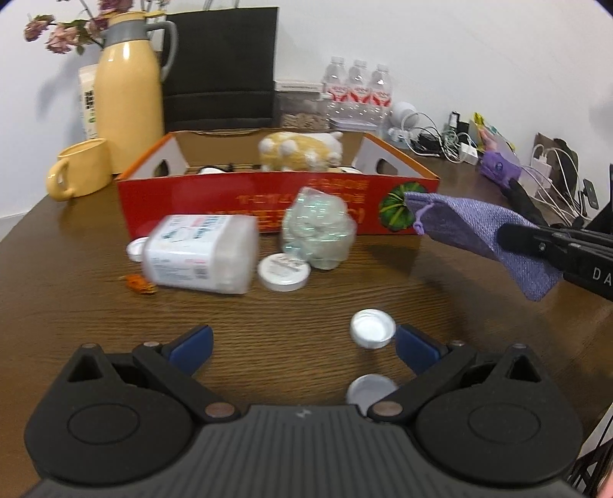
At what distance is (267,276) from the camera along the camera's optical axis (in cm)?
22.3

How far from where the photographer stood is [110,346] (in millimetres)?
160

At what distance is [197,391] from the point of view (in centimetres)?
6.7

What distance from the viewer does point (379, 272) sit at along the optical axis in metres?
0.252

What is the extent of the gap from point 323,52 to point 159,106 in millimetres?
430

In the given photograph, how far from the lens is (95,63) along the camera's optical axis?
0.465 metres

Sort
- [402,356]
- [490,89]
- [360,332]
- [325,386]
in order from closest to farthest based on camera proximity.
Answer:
[402,356], [325,386], [360,332], [490,89]

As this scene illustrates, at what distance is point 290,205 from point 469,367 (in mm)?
213

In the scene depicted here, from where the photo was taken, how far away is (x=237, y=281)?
200 mm

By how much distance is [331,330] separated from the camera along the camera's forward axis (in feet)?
0.638

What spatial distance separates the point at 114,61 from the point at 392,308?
55.4cm

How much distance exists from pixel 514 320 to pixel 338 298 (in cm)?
17.2

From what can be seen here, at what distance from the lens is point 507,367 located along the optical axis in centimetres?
6.9

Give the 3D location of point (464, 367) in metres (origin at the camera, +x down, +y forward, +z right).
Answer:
(0.036, 0.077, 0.052)

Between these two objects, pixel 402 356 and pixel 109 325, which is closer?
pixel 402 356

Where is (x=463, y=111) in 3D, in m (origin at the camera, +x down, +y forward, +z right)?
(-0.471, 0.740, 0.517)

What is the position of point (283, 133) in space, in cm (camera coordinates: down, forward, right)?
(-14.9, 32.6, -2.6)

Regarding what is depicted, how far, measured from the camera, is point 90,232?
0.274 metres

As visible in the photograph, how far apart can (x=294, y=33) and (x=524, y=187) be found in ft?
2.193

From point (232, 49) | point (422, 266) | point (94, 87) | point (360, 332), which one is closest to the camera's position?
point (360, 332)

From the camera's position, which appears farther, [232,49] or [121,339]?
[232,49]

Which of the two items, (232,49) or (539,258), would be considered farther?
(232,49)

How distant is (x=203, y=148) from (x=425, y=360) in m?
0.438
